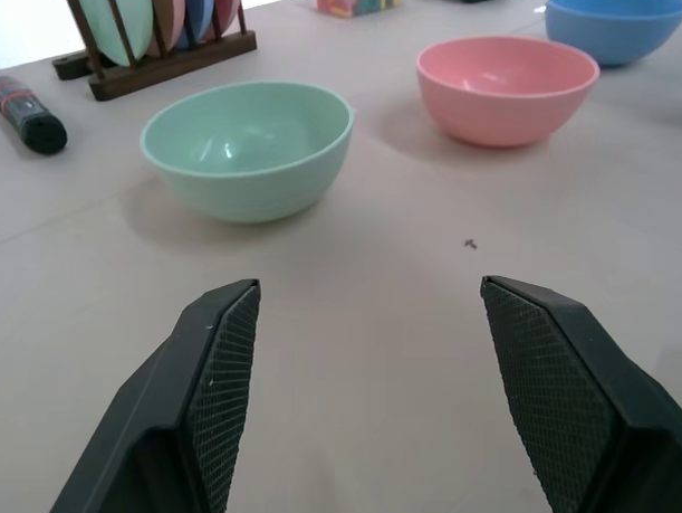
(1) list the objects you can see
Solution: Three bowls, a dark rack holding pastel discs, a dark marker-like cylinder, a colorful box partly in view, and the gripper's two black fingers.
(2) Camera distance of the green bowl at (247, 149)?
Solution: 33.1 centimetres.
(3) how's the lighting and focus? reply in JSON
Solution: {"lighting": "bright", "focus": "slightly soft"}
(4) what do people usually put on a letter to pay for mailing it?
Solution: A postage stamp
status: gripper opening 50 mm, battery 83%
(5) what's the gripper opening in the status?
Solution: 50 mm
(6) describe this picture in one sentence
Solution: A gripper with two black textured fingers is open over a pale tabletop, with pastel bowls and a rack of colored discs further back.
